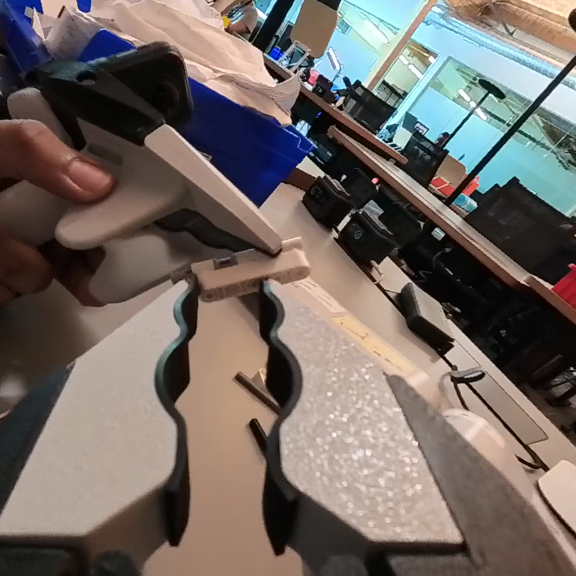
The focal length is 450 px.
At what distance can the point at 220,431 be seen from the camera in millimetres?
237

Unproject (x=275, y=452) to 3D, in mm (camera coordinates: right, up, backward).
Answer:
(-3, -28, -76)

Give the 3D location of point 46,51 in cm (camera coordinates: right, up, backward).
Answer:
(-20.7, 19.8, -37.5)

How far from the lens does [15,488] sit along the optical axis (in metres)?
0.063

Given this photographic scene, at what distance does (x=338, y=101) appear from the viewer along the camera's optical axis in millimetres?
2796

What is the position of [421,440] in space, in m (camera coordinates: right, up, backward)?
(0.022, -0.027, -0.080)

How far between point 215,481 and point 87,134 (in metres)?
0.165

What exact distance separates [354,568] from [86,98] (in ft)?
0.597

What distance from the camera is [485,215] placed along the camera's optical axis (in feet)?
8.887

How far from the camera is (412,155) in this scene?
4.318 m

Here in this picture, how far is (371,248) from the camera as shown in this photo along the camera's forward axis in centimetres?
69.0

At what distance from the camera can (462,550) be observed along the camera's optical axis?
6.3 centimetres

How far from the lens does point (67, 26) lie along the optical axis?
358 mm

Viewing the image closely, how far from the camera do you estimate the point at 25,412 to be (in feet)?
0.249
